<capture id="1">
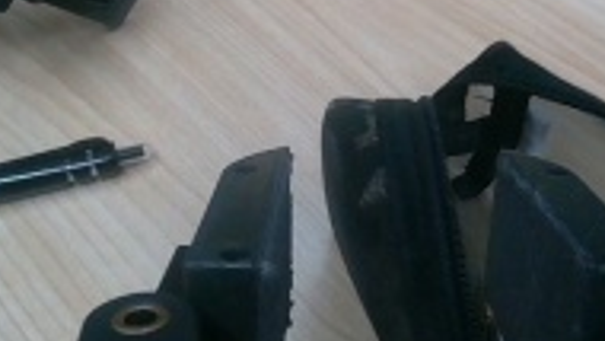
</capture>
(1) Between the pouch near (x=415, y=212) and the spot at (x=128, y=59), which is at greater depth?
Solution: spot at (x=128, y=59)
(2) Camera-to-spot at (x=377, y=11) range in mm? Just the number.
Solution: 298
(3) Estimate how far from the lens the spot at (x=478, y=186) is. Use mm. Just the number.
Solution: 235
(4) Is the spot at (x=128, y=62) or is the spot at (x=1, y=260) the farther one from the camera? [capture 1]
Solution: spot at (x=128, y=62)
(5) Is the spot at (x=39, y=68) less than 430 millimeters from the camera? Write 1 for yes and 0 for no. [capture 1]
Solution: 1
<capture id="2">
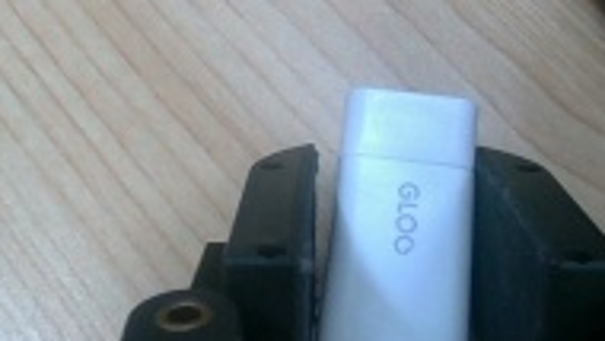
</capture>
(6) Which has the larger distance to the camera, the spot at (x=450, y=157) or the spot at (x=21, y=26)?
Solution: spot at (x=21, y=26)
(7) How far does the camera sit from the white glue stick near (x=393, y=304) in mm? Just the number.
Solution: 80
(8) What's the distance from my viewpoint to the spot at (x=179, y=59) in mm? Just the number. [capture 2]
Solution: 129
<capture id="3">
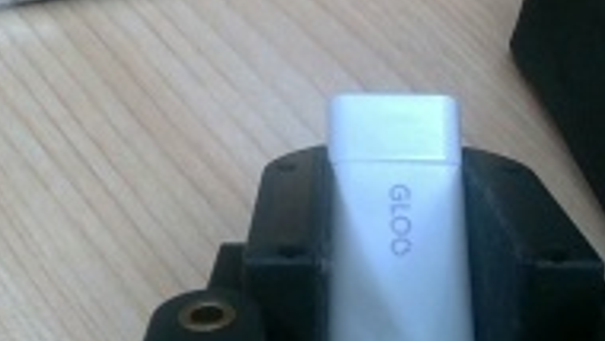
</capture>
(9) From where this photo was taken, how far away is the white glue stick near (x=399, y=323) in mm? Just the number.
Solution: 88
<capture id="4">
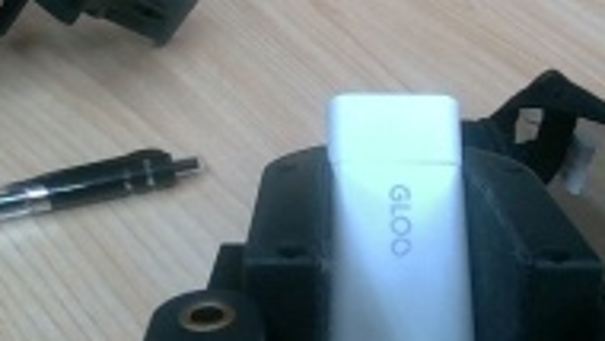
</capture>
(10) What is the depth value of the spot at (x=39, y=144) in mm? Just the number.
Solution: 258
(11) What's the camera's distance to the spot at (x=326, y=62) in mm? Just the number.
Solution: 297
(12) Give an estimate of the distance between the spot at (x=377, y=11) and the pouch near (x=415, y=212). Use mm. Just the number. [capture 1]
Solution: 169
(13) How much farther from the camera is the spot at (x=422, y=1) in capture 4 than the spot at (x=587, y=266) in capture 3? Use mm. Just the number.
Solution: 257
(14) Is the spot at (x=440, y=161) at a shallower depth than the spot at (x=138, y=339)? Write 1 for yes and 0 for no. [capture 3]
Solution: 1
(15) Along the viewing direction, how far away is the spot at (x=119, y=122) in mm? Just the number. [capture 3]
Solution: 154
